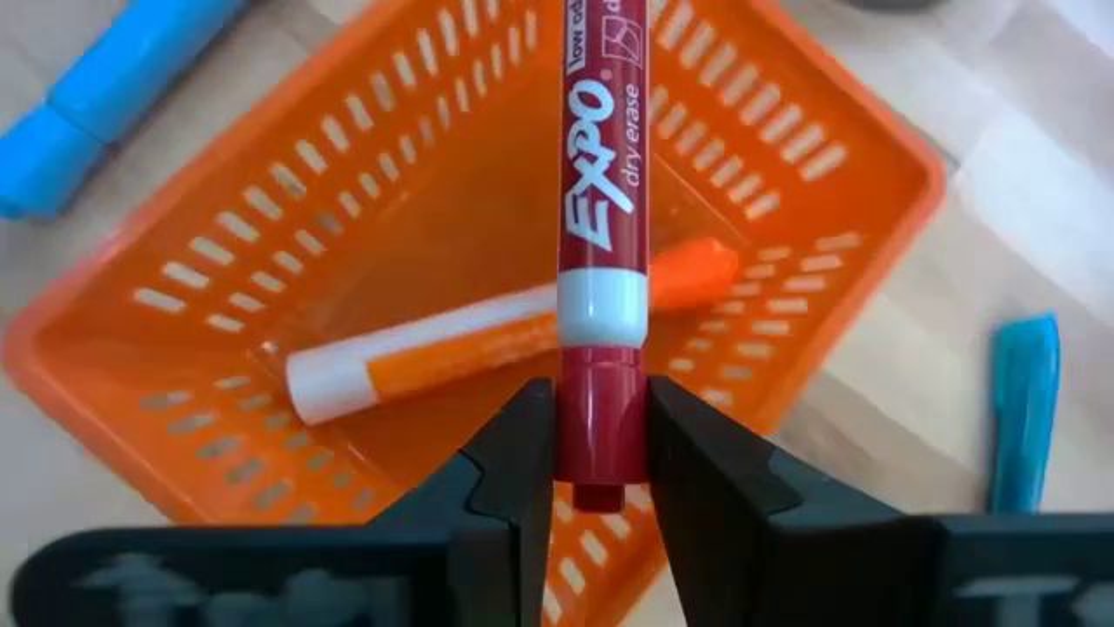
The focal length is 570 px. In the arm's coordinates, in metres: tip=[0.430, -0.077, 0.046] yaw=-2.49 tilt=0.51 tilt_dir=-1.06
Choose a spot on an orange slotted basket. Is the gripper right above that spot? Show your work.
Orange slotted basket: pixel (263, 209)
Going straight down, the gripper lands at: (609, 405)
Gap right in the picture: about -0.073 m
Gap up in the picture: about 0.041 m
Picture right, in the arm's axes = (cos(yaw), sin(yaw)) = (cos(-2.49), sin(-2.49)) = (-0.795, -0.606)
Picture up, in the arm's axes = (-sin(yaw), cos(yaw)) = (0.606, -0.795)
Move = gap right * picture right + gap up * picture up = -0.073 * (-0.795, -0.606) + 0.041 * (0.606, -0.795) = (0.083, 0.012) m
Target = tip + move = (0.430, -0.077) + (0.083, 0.012) = (0.513, -0.065) m
Length of the move = sqrt(0.083^2 + 0.012^2) = 0.084 m
Lined up (within 0.02 m)? 0.084 >= 0.02, so no
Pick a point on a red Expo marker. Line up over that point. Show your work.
Red Expo marker: pixel (601, 262)
Going straight down, the gripper lands at: (609, 405)
Gap right in the picture: about -0.003 m
Gap up in the picture: about 0.025 m
Picture right, in the arm's axes = (cos(yaw), sin(yaw)) = (cos(-2.49), sin(-2.49)) = (-0.795, -0.606)
Picture up, in the arm's axes = (-sin(yaw), cos(yaw)) = (0.606, -0.795)
Move = gap right * picture right + gap up * picture up = -0.003 * (-0.795, -0.606) + 0.025 * (0.606, -0.795) = (0.018, -0.018) m
Target = tip + move = (0.430, -0.077) + (0.018, -0.018) = (0.448, -0.095) m
Length of the move = sqrt(0.018^2 + (-0.018)^2) = 0.025 m
Lined up before the move (within 0.02 m)? 0.025 >= 0.02, so no
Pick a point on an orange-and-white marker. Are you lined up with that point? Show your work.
Orange-and-white marker: pixel (472, 340)
Going straight down, the gripper lands at: (609, 405)
Gap right in the picture: about -0.028 m
Gap up in the picture: about 0.015 m
Picture right, in the arm's axes = (cos(yaw), sin(yaw)) = (cos(-2.49), sin(-2.49)) = (-0.795, -0.606)
Picture up, in the arm's axes = (-sin(yaw), cos(yaw)) = (0.606, -0.795)
Move = gap right * picture right + gap up * picture up = -0.028 * (-0.795, -0.606) + 0.015 * (0.606, -0.795) = (0.031, 0.005) m
Target = tip + move = (0.430, -0.077) + (0.031, 0.005) = (0.461, -0.072) m
Length of the move = sqrt(0.031^2 + 0.005^2) = 0.031 m
Lined up (within 0.02 m)? 0.031 >= 0.02, so no
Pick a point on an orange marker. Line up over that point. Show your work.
Orange marker: pixel (507, 331)
Going straight down, the gripper lands at: (609, 405)
Gap right in the picture: about -0.020 m
Gap up in the picture: about 0.018 m
Picture right, in the arm's axes = (cos(yaw), sin(yaw)) = (cos(-2.49), sin(-2.49)) = (-0.795, -0.606)
Picture up, in the arm's axes = (-sin(yaw), cos(yaw)) = (0.606, -0.795)
Move = gap right * picture right + gap up * picture up = -0.020 * (-0.795, -0.606) + 0.018 * (0.606, -0.795) = (0.027, -0.002) m
Target = tip + move = (0.430, -0.077) + (0.027, -0.002) = (0.457, -0.079) m
Length of the move = sqrt(0.027^2 + (-0.002)^2) = 0.027 m
Lined up before the move (within 0.02 m)? 0.027 >= 0.02, so no
